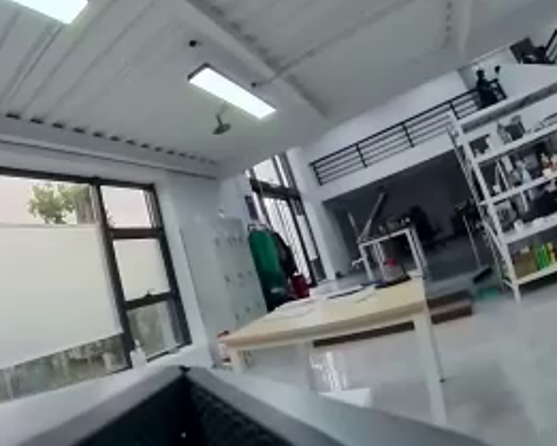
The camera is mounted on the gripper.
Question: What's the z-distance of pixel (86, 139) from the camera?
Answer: 2.73m

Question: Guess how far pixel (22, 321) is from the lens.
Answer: 2.05m

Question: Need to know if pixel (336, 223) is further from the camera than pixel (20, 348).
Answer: Yep

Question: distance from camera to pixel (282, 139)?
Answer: 4.34m

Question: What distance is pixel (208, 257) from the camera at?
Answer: 3.54m

